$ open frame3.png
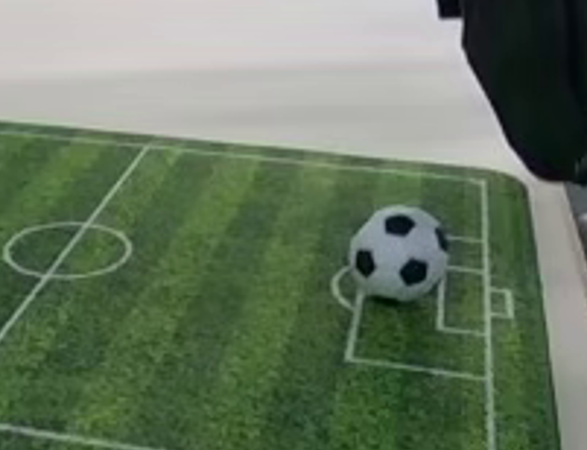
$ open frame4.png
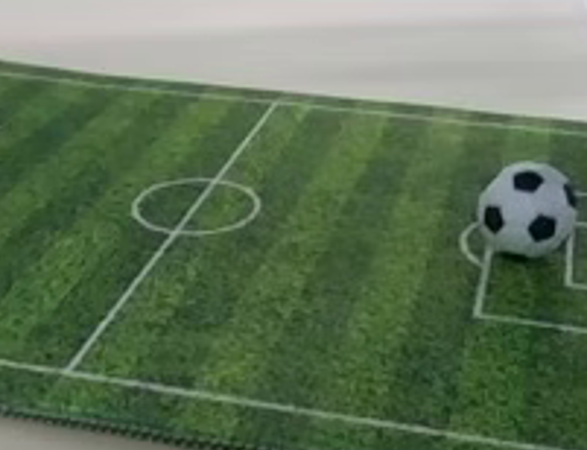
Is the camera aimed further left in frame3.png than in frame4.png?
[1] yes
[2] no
2
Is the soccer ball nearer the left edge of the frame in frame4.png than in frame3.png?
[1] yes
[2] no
2
